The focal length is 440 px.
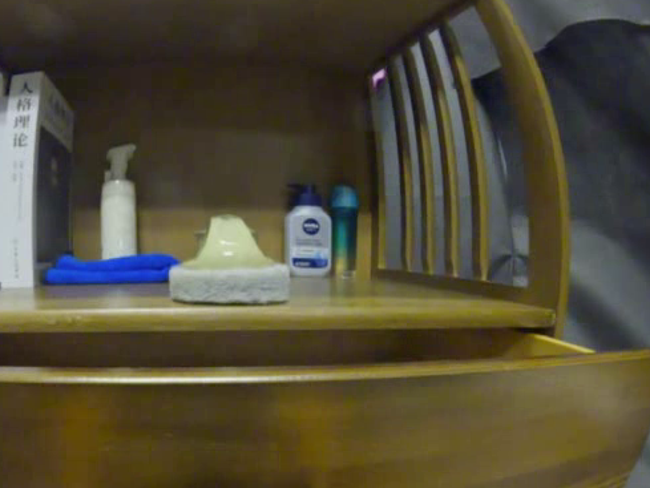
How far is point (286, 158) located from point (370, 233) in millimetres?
165

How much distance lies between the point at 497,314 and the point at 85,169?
1.685 feet

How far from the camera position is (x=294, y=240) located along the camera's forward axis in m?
0.56

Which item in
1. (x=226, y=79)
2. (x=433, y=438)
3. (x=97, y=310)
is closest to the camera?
(x=433, y=438)

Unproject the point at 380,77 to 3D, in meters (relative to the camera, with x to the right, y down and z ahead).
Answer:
(0.097, -0.286, 0.606)

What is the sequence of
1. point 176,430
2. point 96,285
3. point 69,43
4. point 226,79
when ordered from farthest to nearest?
point 226,79, point 69,43, point 96,285, point 176,430

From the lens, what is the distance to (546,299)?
0.30 m

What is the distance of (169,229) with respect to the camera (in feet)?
1.78

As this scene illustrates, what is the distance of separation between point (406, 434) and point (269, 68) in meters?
0.61

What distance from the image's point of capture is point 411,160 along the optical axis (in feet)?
1.75

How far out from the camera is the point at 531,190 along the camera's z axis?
33.1cm

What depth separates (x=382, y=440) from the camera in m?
0.14

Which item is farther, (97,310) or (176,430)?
(97,310)

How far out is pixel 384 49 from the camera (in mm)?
552

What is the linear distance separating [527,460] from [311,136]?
21.56 inches

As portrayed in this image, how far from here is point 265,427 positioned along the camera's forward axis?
126 mm

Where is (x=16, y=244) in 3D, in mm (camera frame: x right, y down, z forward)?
(-289, -17, 346)

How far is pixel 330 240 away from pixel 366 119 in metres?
0.23

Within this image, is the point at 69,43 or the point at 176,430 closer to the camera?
the point at 176,430

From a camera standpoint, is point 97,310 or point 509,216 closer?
point 97,310

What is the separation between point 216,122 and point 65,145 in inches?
7.98

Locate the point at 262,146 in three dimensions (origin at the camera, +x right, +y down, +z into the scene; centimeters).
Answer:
(-7.8, -15.7, 59.4)

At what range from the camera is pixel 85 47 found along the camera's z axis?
0.47 metres
